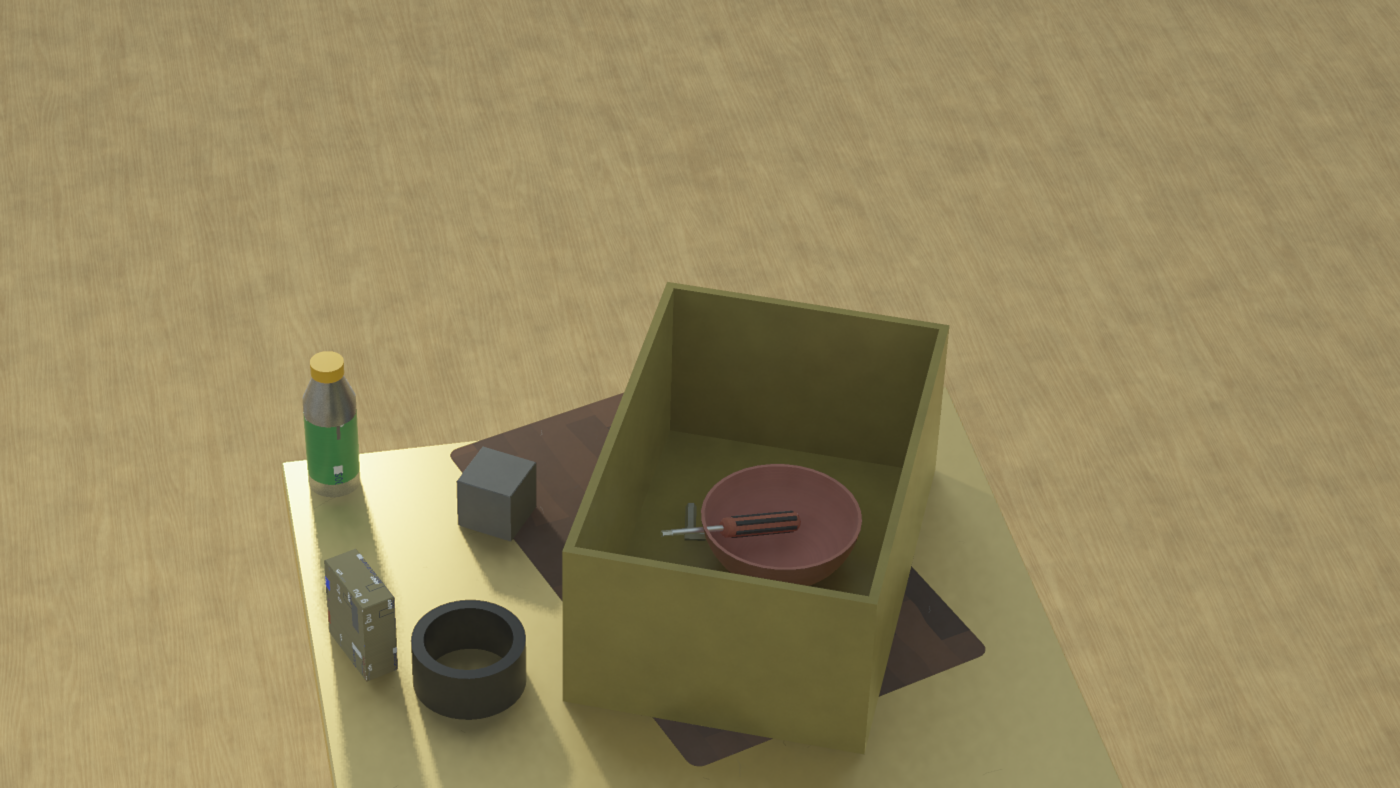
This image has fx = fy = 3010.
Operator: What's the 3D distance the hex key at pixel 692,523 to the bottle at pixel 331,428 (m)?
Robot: 0.34 m
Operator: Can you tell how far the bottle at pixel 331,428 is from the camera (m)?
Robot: 2.71 m
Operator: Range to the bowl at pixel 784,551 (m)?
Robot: 2.70 m
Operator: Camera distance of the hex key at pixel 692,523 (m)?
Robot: 2.72 m
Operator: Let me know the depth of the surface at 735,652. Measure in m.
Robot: 2.48 m
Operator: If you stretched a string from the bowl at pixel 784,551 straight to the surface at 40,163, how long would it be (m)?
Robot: 2.26 m
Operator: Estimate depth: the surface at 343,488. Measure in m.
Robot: 2.75 m
